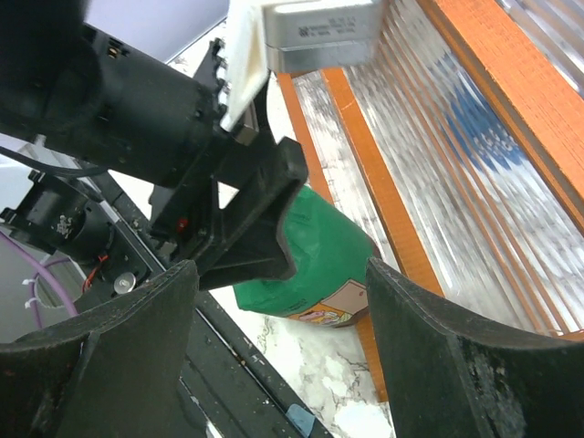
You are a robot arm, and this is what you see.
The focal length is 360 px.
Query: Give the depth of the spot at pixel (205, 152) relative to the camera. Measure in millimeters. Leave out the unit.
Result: 156
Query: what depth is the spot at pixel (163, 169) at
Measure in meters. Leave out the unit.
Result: 0.167
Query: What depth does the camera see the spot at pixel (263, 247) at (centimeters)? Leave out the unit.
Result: 20.6
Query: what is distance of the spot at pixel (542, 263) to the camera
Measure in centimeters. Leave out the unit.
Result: 38.4
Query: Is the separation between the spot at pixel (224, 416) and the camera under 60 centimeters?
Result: yep
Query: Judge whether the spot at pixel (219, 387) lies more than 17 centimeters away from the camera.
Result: yep
